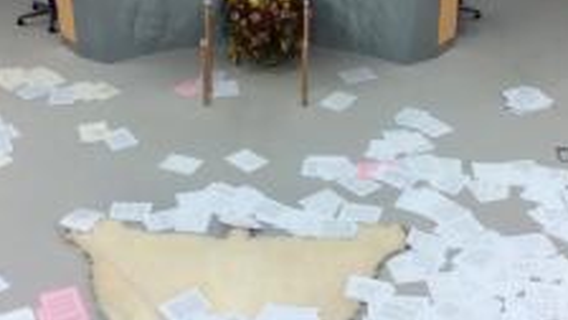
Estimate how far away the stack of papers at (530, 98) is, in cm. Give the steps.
Edges: (503, 104), (552, 98)
Physical size: about 31.7 cm
Size in the image = sqrt((552 - 503)^2 + (104 - 98)^2) = 49 px
Focal length: about 950 px
Distance from the camera = focal length * physical size / size in the image = 950 * 31.7 / 49 = 614.6 cm
